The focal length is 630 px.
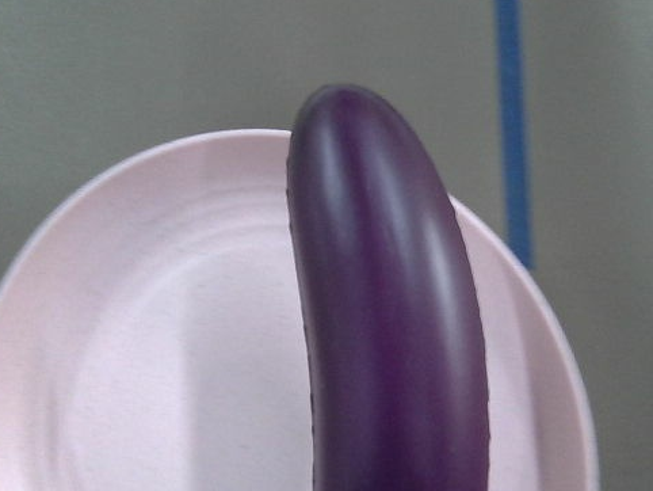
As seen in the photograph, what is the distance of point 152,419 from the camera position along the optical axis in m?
0.252

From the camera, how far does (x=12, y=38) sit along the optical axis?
0.289 m

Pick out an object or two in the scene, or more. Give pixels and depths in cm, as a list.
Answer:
- plate [121, 387]: 25.5 cm
- eggplant [384, 346]: 13.1 cm

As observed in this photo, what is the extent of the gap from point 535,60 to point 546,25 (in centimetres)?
1.5

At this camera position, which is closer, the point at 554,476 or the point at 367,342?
the point at 367,342

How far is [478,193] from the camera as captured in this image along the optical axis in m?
0.248

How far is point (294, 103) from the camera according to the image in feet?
0.866

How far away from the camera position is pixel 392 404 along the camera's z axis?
13.0 centimetres

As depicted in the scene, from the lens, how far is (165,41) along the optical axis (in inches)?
10.89

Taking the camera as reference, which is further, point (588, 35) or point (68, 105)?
point (68, 105)

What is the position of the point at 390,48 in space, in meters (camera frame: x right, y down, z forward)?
(0.026, -0.081, 0.261)

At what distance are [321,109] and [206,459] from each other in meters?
0.157

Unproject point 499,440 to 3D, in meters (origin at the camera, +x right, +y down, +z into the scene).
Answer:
(0.064, 0.072, 0.228)

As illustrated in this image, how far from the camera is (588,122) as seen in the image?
0.245 m

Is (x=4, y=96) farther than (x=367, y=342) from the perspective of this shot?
Yes

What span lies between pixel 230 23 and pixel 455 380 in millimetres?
199

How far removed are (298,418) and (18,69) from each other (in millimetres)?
196

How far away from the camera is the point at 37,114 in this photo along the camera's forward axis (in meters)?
0.283
